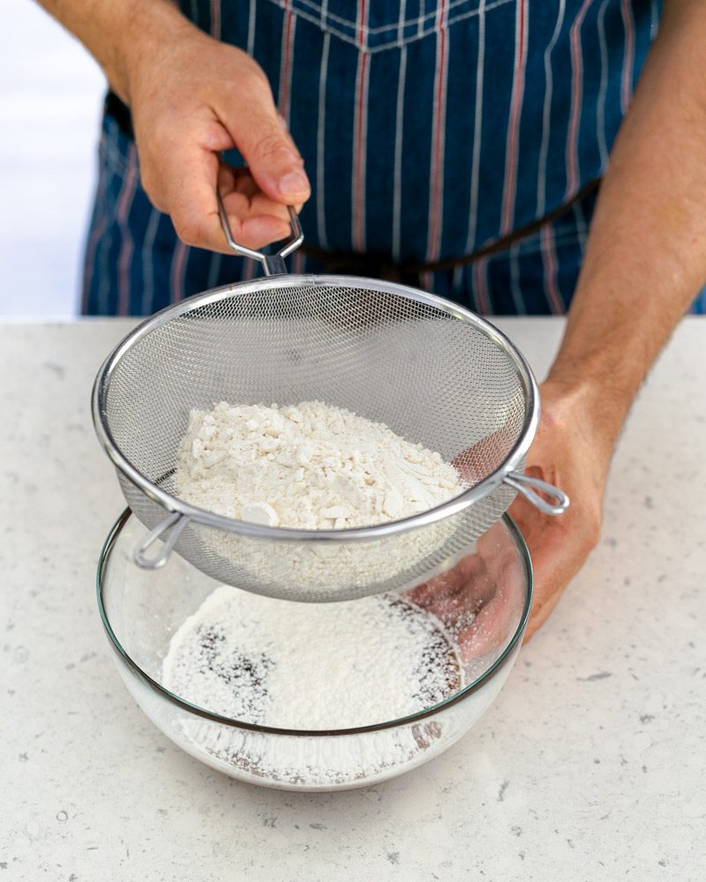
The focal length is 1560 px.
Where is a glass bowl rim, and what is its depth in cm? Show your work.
Position in the image: (314, 734)
Edges: (113, 649), (508, 653)
Span in the image = √((508 - 113)² + (653 - 649)²) = 395 px
True span ≈ 18.7 cm
Distance from the camera = focal length × true span / span in the image = 1560 × 18.7 / 395 = 73.9 cm
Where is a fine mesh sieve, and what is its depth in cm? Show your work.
Position in the image: (333, 368)
Edges: (93, 407), (534, 428)
Span in the image = √((534 - 93)² + (428 - 407)²) = 441 px
True span ≈ 24.4 cm
Distance from the camera = focal length × true span / span in the image = 1560 × 24.4 / 441 = 86.3 cm
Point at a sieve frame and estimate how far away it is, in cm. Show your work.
Position in the image: (285, 531)
Edges: (94, 425), (539, 411)
Span in the image = √((539 - 94)² + (425 - 411)²) = 445 px
True span ≈ 21.9 cm
Distance from the camera = focal length × true span / span in the image = 1560 × 21.9 / 445 = 76.8 cm
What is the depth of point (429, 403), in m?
0.891
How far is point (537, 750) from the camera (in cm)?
79.2
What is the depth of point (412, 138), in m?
1.065
